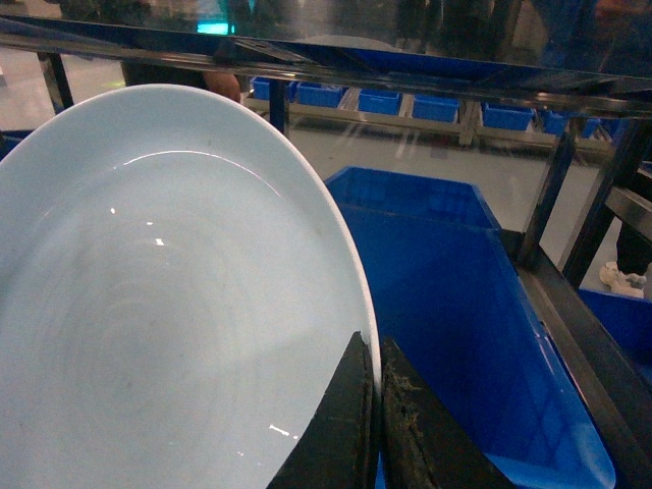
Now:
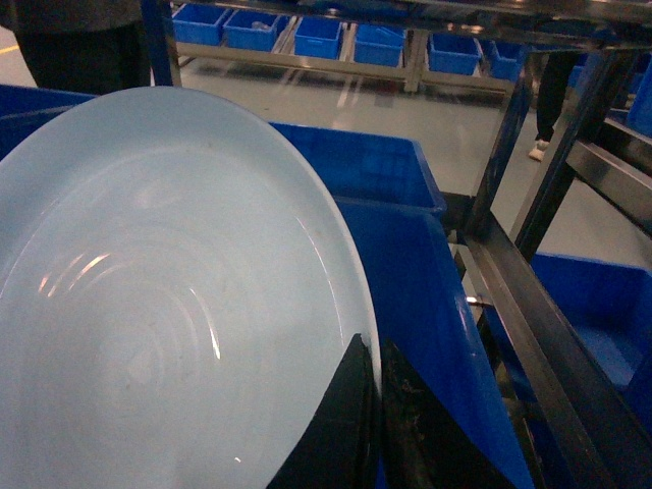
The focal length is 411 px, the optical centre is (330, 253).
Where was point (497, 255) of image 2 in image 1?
[544, 281]
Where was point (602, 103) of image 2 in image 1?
[635, 156]
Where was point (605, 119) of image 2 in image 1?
[638, 170]
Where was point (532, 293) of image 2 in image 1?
[573, 308]
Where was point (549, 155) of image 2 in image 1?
[590, 198]
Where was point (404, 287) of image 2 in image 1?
[469, 283]
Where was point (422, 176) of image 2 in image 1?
[481, 210]
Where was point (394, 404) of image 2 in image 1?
on the gripper
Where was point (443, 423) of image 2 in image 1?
on the gripper
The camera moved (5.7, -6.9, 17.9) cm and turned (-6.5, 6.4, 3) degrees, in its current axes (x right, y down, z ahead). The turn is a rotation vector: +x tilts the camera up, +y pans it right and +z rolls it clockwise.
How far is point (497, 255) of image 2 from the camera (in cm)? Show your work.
Same point in image 1: (544, 281)
Lens distortion: small
Without the rotation = (544, 281) rotated by (6.5, -6.4, -3) degrees = (489, 225)
Parallax in y = 225 - 255 = -30 px
Pixels from centre = 225 - 253 = -28 px
Depth = (focal length * move down - pixels from centre * move ahead) / parallax = (411 * (-6.9) - (-28) * 17.9) / (-30) = (-2835.9 - (-501.2)) / (-30) = -2334.7 / (-30) = 77.8 cm
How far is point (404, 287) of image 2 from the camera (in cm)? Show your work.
Same point in image 1: (469, 283)
Lens distortion: small
Without the rotation = (469, 283) rotated by (6.5, -6.4, -3) degrees = (420, 230)
Parallax in y = 230 - 287 = -57 px
Pixels from centre = 230 - 253 = -23 px
Depth = (focal length * move down - pixels from centre * move ahead) / parallax = (411 * (-6.9) - (-23) * 17.9) / (-57) = (-2835.9 - (-411.7)) / (-57) = -2424.2 / (-57) = 42.5 cm
